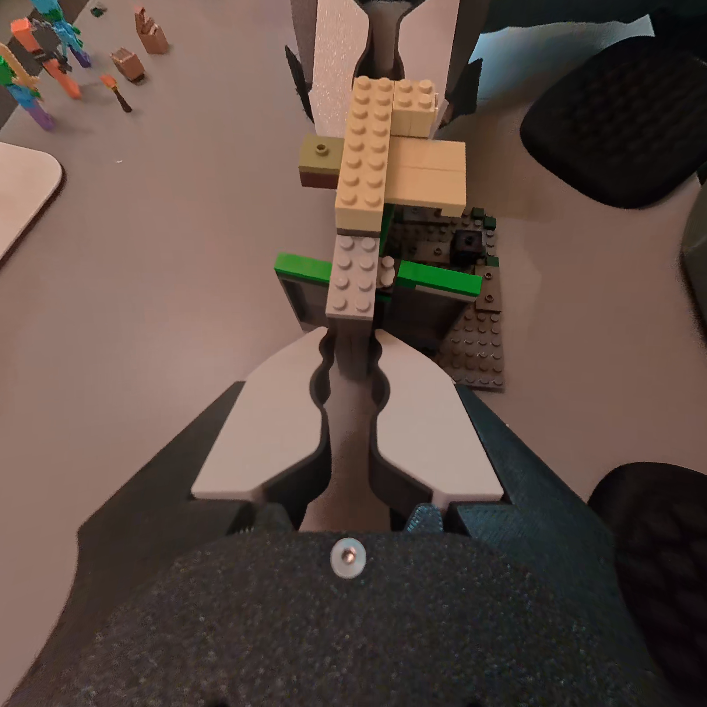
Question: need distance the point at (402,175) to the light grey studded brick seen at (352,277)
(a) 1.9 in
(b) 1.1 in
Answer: a

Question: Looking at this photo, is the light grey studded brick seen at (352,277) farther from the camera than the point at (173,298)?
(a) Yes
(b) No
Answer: b

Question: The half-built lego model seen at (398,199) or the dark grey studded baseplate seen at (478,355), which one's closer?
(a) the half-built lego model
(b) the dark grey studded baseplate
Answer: a

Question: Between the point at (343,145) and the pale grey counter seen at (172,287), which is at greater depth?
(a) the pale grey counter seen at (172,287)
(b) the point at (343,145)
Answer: a

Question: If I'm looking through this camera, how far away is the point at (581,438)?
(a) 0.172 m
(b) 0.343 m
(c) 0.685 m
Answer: a

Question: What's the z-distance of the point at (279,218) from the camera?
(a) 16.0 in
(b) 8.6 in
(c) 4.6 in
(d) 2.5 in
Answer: b

